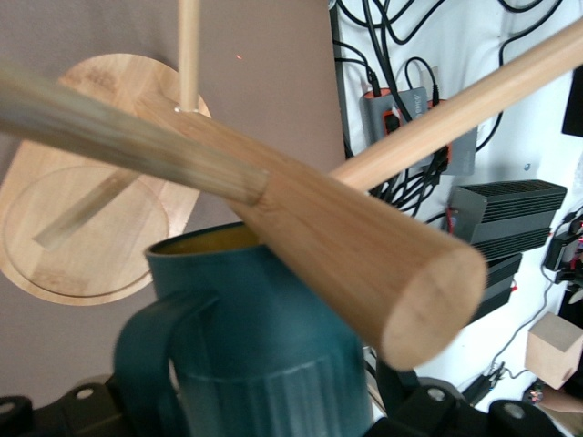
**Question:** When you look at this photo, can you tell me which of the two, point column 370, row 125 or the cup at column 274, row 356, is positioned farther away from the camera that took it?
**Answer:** Point column 370, row 125 is deeper.

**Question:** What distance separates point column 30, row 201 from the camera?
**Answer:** Somewhere near 263 mm.

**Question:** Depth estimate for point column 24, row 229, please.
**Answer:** Roughly 268 mm.

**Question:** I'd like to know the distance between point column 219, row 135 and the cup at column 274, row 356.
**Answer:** That's roughly 79 mm.

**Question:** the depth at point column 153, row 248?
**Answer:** About 131 mm.

